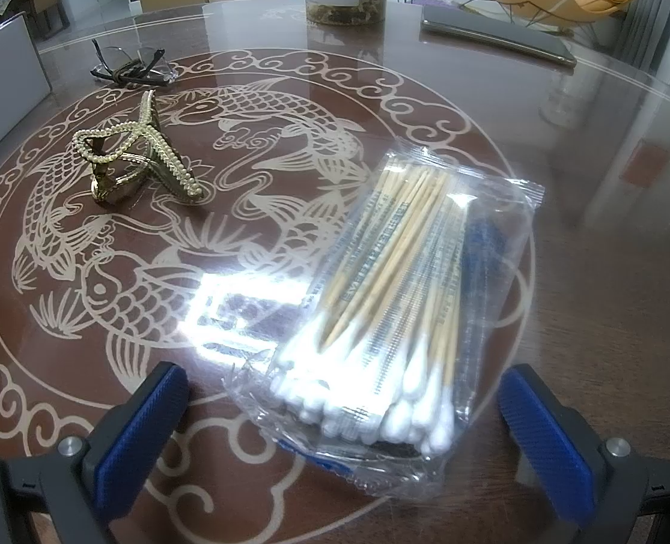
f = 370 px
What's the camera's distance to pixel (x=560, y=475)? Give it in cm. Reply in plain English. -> In camera coordinates, pixel (x=560, y=475) has a depth of 6 centimetres.
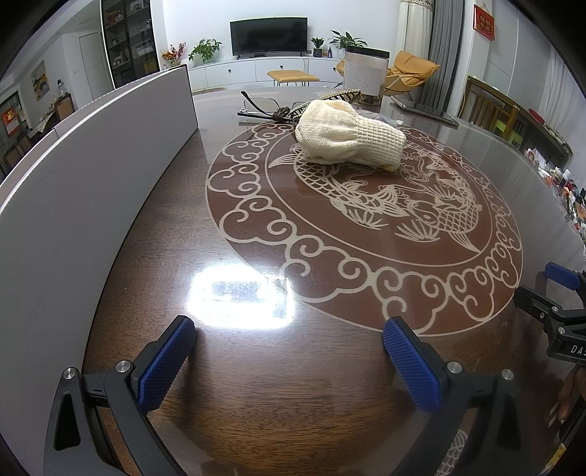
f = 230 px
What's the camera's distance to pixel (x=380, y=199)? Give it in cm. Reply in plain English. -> In camera coordinates, pixel (x=380, y=199) has a depth of 17 centimetres.
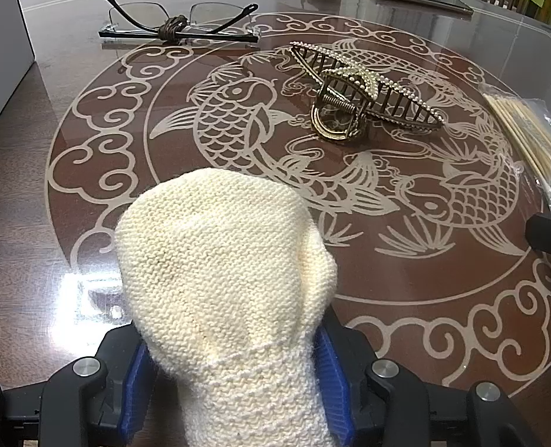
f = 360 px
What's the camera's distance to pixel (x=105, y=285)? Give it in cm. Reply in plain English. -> In camera coordinates, pixel (x=105, y=285) has a depth of 13 centimetres.
